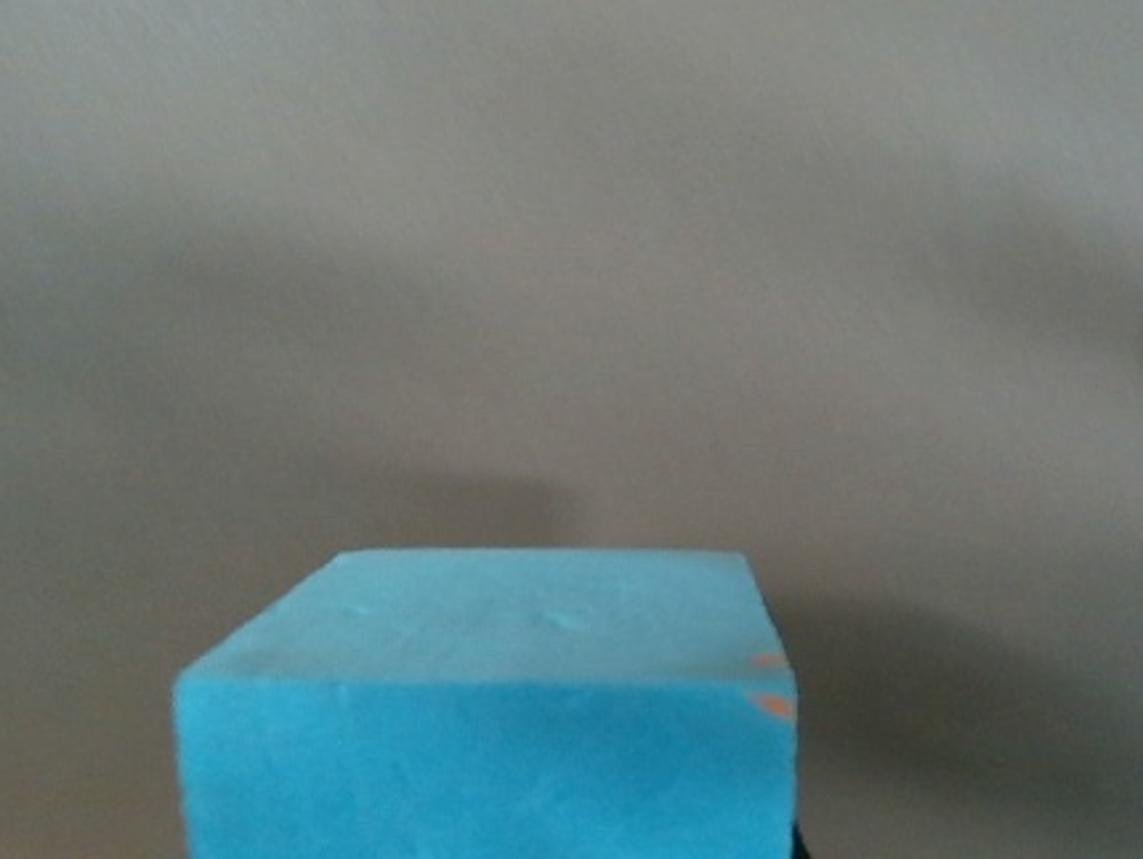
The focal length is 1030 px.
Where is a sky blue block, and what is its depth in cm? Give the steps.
Position in the image: (490, 780)
Endpoints: (187, 812), (793, 812)
Size in pixels = 793 - 187 = 606 px
True size: about 5.8 cm
Depth = focal length * true size / size in pixels = 1030 * 5.8 / 606 = 9.9 cm
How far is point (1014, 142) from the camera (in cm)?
21.6
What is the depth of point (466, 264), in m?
0.22
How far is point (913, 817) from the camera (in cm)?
24.4
